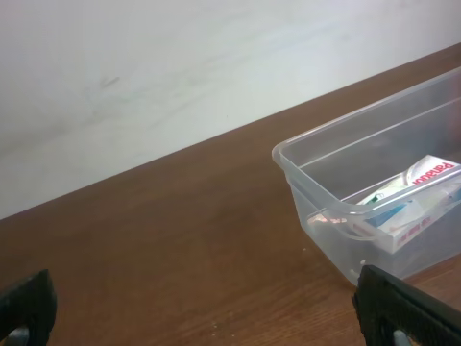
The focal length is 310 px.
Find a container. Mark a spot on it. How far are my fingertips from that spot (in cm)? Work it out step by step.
Where the fingertips would meet: pixel (204, 284), depth ≈ 9.5 cm
Container: pixel (340, 160), depth ≈ 33.5 cm
Forward = object depth - fingertip depth = 33.5 - 9.5 = 24.0 cm
Right of the fingertips ≈ 14.3 cm
Down from the fingertips ≈ -4.9 cm
Total distance = sqrt(forward^2 + right^2 + down^2) = sqrt(24.0^2 + 14.3^2 + (-4.9)^2) = 28.4 cm
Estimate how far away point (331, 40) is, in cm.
60.1
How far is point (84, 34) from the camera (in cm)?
51.3
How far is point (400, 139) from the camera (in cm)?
34.7
